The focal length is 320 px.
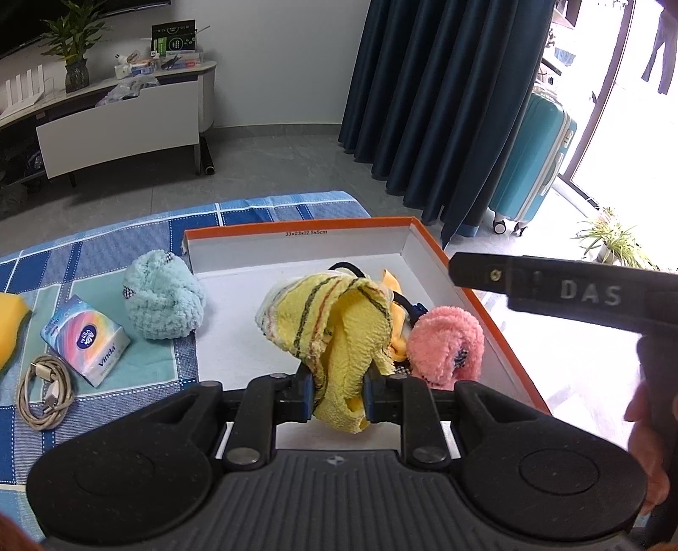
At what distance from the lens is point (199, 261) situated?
23.8 centimetres

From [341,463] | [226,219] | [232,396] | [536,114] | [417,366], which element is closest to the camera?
[341,463]

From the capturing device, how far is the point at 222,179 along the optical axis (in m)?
0.987

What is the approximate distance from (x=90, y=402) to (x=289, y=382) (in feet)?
0.545

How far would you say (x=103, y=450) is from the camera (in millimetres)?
50

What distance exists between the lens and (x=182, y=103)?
707 millimetres

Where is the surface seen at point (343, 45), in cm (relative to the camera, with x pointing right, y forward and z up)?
(0.3, 104.1, 103.3)

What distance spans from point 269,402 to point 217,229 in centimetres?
18.2

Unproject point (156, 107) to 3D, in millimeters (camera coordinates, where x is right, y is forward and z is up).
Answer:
(-527, 676, 522)

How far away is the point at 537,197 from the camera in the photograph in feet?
3.183

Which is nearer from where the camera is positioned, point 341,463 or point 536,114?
point 341,463

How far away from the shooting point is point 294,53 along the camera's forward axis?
101.1 centimetres

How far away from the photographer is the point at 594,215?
1525 millimetres

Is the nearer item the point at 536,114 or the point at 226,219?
the point at 226,219

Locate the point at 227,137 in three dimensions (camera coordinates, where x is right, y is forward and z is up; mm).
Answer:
(-501, 1207, 674)

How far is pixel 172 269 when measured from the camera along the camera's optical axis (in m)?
0.193

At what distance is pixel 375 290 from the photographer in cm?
12.8

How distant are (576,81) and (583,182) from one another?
708mm

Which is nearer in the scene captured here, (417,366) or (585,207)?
(417,366)

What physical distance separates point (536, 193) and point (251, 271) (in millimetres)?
1090

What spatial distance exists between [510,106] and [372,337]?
2.631ft

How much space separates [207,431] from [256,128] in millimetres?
1417

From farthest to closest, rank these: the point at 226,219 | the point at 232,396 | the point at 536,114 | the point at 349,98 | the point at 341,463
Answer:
the point at 349,98, the point at 536,114, the point at 226,219, the point at 232,396, the point at 341,463
